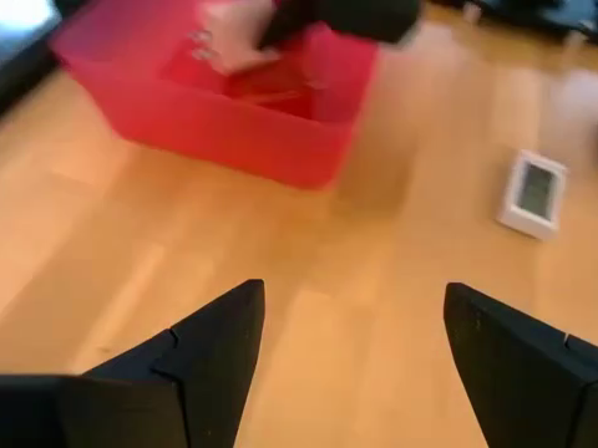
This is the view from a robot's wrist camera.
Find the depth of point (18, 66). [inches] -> Its depth is about 11.9 inches.
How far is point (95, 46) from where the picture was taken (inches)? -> Close to 10.6 inches.
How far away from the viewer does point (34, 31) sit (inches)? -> Approximately 12.8 inches.
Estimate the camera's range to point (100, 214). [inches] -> It's about 10.1 inches away.
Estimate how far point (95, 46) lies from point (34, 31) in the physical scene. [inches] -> About 3.9 inches, straight-line.
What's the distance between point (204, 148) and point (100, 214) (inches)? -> Around 3.0 inches, point to point.
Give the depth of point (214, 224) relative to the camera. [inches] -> Somewhere near 10.1 inches.
